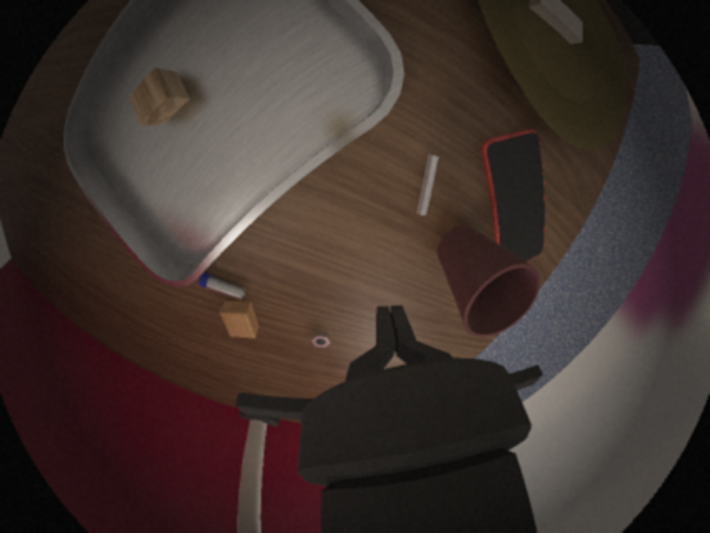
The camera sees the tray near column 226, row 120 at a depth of 13.7 cm.
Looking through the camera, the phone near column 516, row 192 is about 17.6 cm away.
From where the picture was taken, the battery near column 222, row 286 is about 20.8 cm away.
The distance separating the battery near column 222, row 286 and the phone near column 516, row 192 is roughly 29.9 cm.
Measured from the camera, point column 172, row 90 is 9.9 cm away.
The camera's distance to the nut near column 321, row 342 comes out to 26.8 cm.
